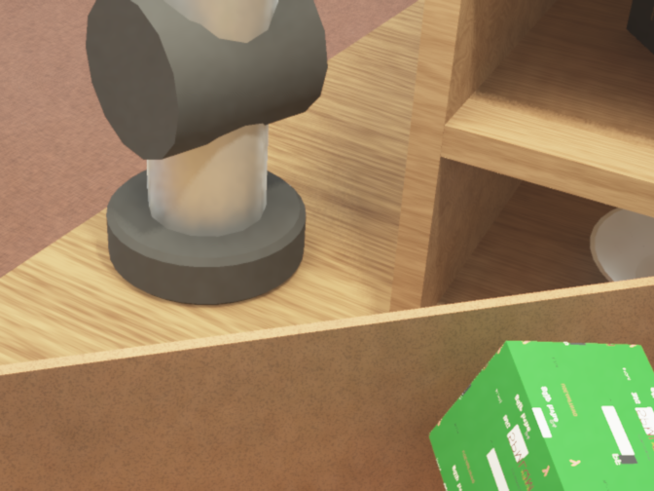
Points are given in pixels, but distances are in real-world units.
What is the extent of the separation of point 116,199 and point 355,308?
0.166m

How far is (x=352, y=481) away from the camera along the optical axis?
52.2 centimetres

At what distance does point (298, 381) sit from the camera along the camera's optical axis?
0.476 metres

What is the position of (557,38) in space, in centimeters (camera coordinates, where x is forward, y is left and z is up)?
(65.7, -13.7, 12.4)

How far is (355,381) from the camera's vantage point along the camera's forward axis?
0.486 m

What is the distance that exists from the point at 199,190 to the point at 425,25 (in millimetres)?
185

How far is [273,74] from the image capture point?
2.026 feet

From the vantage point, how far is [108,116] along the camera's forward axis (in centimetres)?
64.8

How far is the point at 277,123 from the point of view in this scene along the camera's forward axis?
2.846 ft

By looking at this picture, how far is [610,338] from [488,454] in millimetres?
123

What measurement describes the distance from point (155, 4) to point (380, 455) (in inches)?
10.31

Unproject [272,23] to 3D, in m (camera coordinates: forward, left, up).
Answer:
(0.613, 0.030, 0.123)

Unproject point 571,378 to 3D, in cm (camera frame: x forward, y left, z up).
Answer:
(41.9, -9.3, -5.1)

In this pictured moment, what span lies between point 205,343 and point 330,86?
20.01 inches

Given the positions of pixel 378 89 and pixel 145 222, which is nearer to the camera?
pixel 145 222

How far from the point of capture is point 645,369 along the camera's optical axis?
438 millimetres

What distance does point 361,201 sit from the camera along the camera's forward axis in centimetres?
77.9

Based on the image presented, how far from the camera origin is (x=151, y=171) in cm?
66.4

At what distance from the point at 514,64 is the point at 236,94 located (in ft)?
0.517
